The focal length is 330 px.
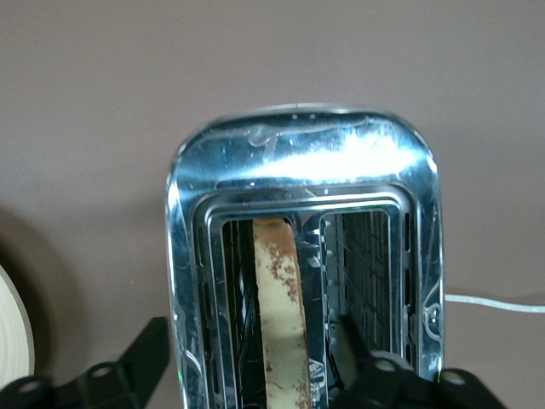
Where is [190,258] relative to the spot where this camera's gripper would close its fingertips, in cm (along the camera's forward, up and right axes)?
(1.0, 3.2, -3.3)

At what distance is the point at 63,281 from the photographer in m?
0.358

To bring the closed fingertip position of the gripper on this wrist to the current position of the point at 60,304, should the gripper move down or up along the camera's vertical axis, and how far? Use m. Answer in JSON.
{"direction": "down", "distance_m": 0.049}

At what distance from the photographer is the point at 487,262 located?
1.198 feet

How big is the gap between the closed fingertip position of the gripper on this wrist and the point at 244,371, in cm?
5.4

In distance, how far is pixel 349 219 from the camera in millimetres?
262

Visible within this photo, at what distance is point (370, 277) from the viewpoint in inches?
8.59

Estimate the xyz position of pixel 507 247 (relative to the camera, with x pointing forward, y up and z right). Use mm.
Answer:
(364, -46, 260)

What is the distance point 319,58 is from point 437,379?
1.023ft

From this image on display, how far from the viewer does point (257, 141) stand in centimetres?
16.7

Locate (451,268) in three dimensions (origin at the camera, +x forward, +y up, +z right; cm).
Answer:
(36.5, -7.0, 19.8)

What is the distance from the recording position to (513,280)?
368mm

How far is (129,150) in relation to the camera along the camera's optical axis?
1.125ft

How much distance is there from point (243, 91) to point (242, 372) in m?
0.260

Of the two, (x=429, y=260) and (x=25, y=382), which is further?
(x=429, y=260)

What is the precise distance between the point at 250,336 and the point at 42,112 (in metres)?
0.314

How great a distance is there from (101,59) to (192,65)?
91mm

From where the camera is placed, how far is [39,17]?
32.5 centimetres

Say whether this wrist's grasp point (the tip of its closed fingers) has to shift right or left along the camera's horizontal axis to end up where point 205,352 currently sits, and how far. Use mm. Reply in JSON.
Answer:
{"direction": "left", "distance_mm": 27}

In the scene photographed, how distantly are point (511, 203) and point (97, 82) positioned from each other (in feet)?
1.503

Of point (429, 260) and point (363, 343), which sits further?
point (429, 260)

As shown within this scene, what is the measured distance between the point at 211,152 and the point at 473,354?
391mm

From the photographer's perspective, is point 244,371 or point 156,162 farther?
point 156,162

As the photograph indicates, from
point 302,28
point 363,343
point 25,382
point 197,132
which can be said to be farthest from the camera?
point 302,28

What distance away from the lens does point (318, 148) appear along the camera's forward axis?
16.8cm

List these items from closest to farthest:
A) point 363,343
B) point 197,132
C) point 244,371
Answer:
point 363,343 < point 197,132 < point 244,371

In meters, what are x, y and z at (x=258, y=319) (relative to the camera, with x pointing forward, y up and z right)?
(0.188, -0.065, -0.009)
